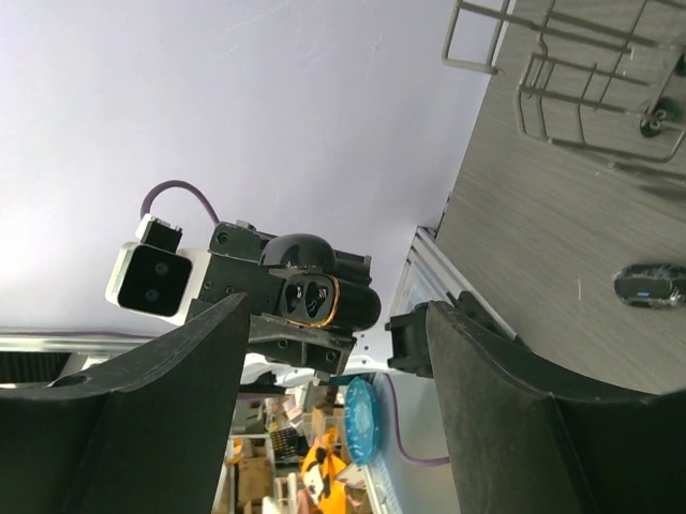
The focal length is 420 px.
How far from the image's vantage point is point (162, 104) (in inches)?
24.31

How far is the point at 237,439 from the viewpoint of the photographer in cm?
395.4

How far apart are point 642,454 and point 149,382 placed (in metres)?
0.07

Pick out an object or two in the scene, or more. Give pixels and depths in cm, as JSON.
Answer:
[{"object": "case", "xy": [322, 296], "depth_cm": 17.3}]

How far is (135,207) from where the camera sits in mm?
682

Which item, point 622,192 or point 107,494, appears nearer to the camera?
point 107,494

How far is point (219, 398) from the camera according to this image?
0.366ft

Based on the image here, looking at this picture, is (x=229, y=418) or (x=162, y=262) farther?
(x=162, y=262)

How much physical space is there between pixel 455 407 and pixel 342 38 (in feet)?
2.10

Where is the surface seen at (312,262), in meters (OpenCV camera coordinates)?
(-0.013, 0.003, 0.175)

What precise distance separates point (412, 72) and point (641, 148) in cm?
38.4

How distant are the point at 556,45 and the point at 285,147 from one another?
40.8cm

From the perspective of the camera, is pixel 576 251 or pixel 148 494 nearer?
pixel 148 494

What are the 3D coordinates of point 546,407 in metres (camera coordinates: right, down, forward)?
(0.029, 0.022, 0.060)

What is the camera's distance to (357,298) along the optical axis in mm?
171

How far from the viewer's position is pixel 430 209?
2.645ft

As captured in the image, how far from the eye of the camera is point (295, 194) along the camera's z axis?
0.73m

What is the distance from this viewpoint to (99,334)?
2.539 feet
